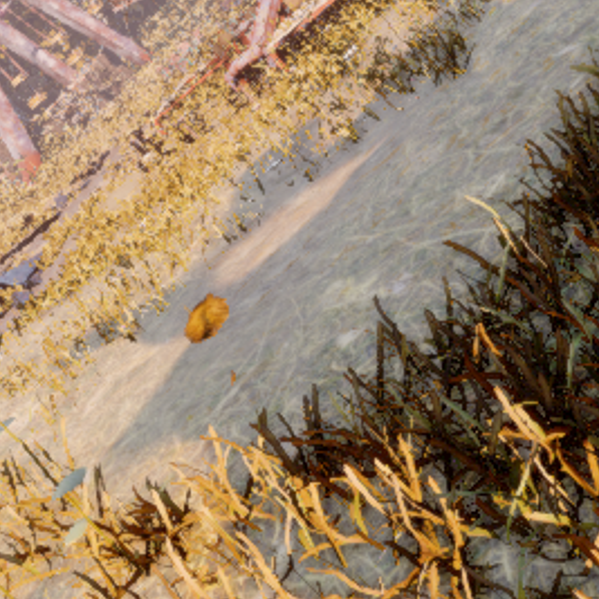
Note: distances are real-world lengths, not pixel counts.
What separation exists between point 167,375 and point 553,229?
372 cm

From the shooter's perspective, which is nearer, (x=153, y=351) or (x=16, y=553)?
(x=16, y=553)

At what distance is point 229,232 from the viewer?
9337mm

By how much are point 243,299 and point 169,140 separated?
13948 mm

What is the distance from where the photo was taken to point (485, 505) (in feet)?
8.36

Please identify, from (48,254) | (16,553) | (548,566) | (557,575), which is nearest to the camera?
(557,575)

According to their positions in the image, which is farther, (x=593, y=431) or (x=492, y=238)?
(x=492, y=238)

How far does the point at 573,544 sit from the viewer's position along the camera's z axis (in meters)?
2.47

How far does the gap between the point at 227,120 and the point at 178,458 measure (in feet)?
37.3

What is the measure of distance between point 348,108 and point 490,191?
5833 mm

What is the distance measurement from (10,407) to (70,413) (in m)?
1.87

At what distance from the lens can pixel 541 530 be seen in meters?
2.54

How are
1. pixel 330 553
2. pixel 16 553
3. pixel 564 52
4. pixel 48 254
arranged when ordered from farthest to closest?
pixel 48 254
pixel 564 52
pixel 16 553
pixel 330 553

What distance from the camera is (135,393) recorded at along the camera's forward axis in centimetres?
650

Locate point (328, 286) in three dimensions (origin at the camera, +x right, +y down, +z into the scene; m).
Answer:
(0.20, -0.14, 5.41)

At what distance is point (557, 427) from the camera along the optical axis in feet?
8.57

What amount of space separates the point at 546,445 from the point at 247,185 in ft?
26.8

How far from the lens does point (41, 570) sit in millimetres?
4982

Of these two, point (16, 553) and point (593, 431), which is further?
point (16, 553)

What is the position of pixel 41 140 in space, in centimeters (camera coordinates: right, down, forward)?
(-1902, -1179, 5020)

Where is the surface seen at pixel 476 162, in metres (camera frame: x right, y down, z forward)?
(1.26, -1.02, 5.17)

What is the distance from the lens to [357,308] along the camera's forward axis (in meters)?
4.75

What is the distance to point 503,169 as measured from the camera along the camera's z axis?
4.77 metres
